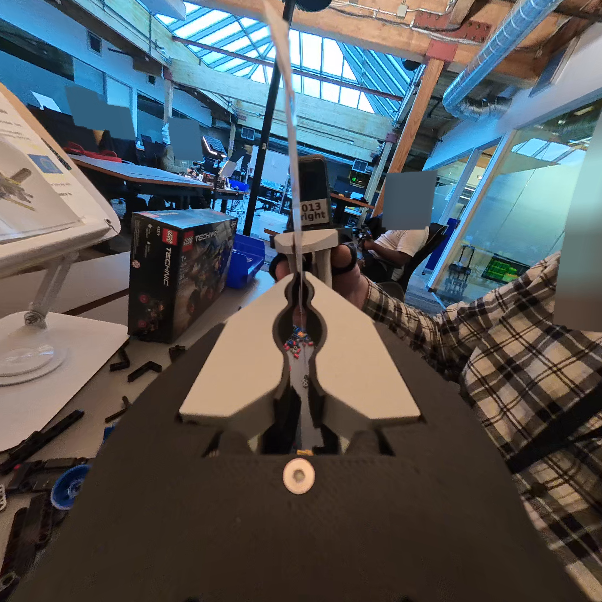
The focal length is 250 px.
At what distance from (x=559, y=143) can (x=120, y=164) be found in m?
4.838

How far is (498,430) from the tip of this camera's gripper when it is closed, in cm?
32.1

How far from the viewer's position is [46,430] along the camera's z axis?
0.855 ft

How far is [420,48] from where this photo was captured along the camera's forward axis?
10.555 ft

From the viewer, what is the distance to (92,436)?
0.268 meters

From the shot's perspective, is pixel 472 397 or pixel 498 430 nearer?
pixel 498 430

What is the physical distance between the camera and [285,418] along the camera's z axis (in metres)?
0.345

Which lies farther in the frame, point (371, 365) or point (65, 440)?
point (65, 440)

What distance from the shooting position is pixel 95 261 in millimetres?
613

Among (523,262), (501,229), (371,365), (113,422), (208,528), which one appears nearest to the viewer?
(208,528)

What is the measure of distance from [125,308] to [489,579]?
572 mm

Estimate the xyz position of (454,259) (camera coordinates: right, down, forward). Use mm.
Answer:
(2427, -657, 3993)

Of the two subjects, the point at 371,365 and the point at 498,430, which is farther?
the point at 498,430

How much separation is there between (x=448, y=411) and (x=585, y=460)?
298 millimetres

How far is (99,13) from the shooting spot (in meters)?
4.488

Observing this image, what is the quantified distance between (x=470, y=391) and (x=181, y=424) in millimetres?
398

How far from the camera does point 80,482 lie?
220 millimetres

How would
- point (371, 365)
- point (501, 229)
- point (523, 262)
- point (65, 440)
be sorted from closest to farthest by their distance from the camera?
point (371, 365), point (65, 440), point (523, 262), point (501, 229)

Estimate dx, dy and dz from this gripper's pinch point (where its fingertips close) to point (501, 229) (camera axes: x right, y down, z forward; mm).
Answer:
(2485, -872, 2978)

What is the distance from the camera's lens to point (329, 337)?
0.089m

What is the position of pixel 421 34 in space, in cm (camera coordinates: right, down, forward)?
(152.1, -335.2, 317.8)

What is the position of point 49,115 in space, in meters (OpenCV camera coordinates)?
(-2.311, -1.707, 2.320)

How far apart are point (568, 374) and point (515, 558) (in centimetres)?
33.5

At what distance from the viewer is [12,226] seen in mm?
233

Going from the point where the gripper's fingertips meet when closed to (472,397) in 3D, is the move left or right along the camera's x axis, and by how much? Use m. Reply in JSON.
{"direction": "right", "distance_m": 0.232}

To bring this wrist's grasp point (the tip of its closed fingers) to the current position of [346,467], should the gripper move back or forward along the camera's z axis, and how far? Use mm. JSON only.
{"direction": "back", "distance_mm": 101}

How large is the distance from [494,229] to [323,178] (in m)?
3.934
